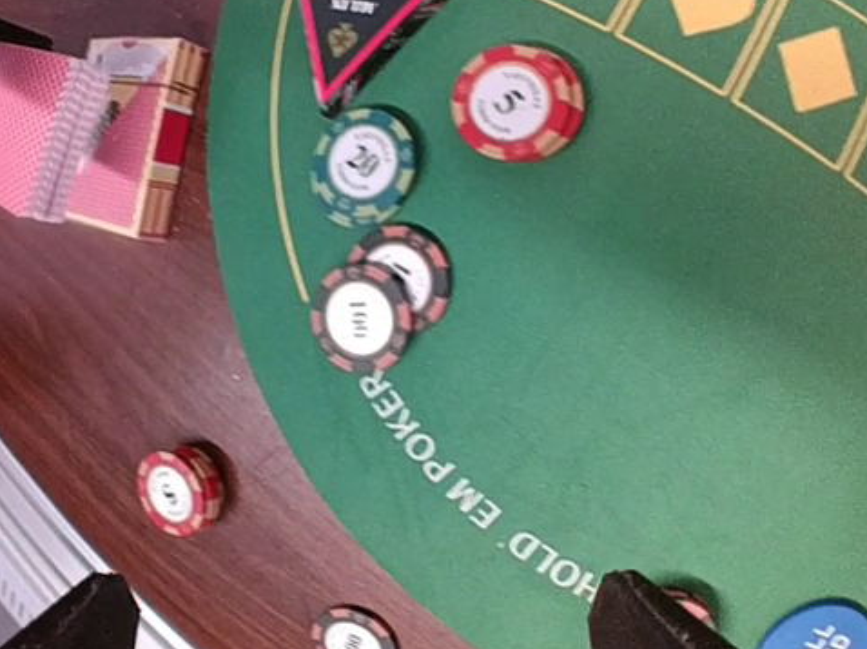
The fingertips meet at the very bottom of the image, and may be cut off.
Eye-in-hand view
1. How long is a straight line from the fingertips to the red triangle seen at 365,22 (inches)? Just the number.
7.7
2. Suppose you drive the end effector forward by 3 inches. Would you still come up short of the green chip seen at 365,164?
yes
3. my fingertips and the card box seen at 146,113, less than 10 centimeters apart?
no
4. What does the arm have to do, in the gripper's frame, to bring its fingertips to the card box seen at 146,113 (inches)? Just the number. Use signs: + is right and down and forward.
(-3.7, -2.2, 7.9)
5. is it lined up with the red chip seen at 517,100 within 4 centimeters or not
no
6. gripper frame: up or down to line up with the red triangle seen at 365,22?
up
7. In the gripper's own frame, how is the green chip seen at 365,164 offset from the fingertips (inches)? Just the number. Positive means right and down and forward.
(0.1, -1.6, 6.2)
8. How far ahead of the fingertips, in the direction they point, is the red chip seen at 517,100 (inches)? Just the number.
5.4
